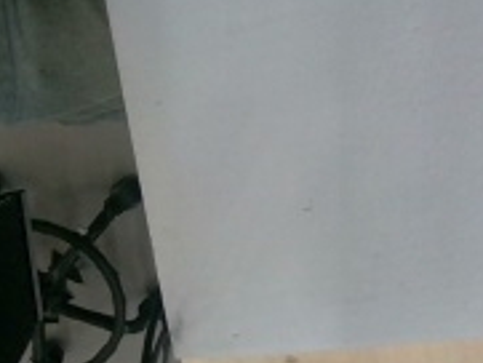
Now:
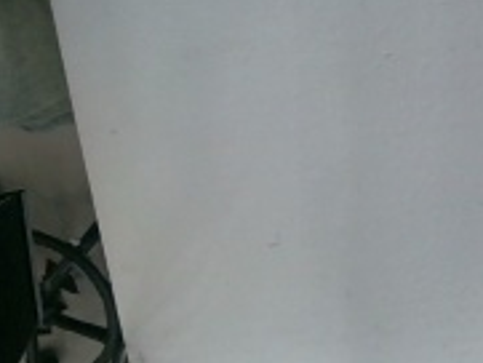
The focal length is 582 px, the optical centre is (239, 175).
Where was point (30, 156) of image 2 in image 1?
[35, 148]
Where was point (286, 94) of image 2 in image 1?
[322, 66]
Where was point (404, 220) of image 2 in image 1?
[429, 183]
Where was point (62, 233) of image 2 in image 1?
[69, 223]
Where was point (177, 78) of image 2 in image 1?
[220, 52]
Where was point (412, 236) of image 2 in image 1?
[436, 198]
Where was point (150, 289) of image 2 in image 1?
[190, 253]
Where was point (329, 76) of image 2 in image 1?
[361, 48]
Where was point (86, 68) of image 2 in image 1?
[135, 42]
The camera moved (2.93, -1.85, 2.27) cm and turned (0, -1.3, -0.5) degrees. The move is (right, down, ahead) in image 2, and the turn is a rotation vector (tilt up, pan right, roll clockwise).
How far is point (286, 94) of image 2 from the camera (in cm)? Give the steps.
Match in image 1: (322, 66)
Lens distortion: small
Without the rotation = (322, 66) rotated by (0, 1.3, 0.5) degrees = (336, 66)
Parallax in x = 336 - 286 = 50 px
Pixels from centre = 336 - 239 = 97 px
Depth = (focal length * move right - pixels from centre * move ahead) / parallax = (582 * 2.93 - 97 * 2.27) / 50 = (1705.26 - 220.19) / 50 = 1485.07 / 50 = 29.7 cm
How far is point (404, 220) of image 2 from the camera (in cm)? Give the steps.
Match in image 1: (429, 183)
Lens distortion: small
Without the rotation = (429, 183) rotated by (0, 1.3, 0.5) degrees = (444, 185)
Parallax in x = 444 - 404 = 40 px
Pixels from centre = 444 - 239 = 205 px
Depth = (focal length * move right - pixels from centre * move ahead) / parallax = (582 * 2.93 - 205 * 2.27) / 40 = (1705.26 - 465.35) / 40 = 1239.91 / 40 = 31.0 cm
